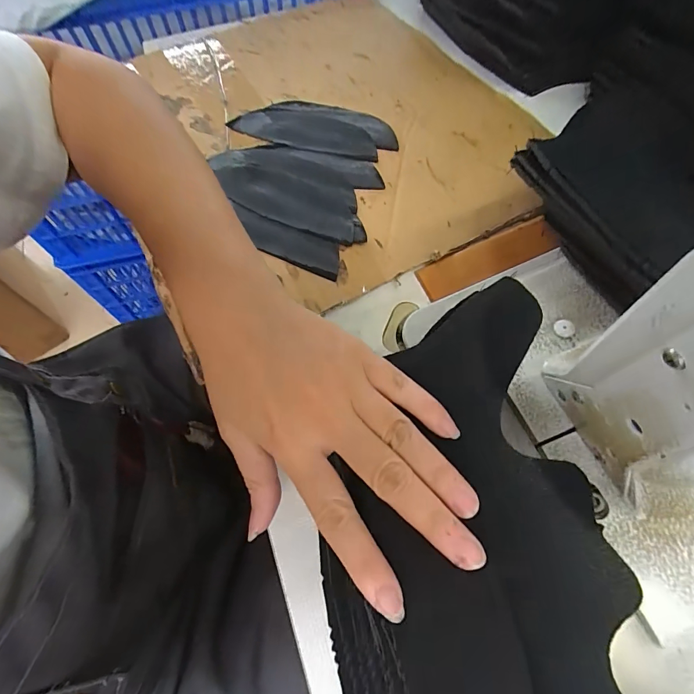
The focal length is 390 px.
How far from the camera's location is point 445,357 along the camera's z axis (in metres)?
0.207

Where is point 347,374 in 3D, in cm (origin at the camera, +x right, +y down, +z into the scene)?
(0.0, 1.3, 18.3)

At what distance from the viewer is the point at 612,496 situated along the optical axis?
0.201 meters

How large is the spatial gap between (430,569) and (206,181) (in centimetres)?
22.4

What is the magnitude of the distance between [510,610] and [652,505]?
3.75 inches

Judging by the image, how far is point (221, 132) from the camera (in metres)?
0.360

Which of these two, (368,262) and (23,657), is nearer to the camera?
(23,657)

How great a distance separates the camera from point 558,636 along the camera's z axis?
150 millimetres

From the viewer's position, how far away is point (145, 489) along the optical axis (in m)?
0.334

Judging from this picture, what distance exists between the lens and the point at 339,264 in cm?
28.7

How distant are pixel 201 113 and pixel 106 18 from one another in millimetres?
241

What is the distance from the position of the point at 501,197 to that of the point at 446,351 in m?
0.172

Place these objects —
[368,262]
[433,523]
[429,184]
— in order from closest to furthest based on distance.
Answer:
[433,523], [368,262], [429,184]

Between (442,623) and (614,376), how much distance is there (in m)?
0.123

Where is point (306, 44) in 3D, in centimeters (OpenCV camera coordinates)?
(-4.3, -31.5, 40.6)

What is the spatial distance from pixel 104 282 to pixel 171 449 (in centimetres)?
61.3

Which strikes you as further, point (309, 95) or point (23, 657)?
point (309, 95)

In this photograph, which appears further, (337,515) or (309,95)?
(309,95)

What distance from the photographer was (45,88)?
0.734 feet

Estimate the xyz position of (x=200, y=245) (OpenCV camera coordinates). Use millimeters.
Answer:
(-75, -52, 201)

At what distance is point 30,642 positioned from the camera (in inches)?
7.13

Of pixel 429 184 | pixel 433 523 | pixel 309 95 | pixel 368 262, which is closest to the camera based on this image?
pixel 433 523

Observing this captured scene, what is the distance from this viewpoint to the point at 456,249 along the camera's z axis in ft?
0.960
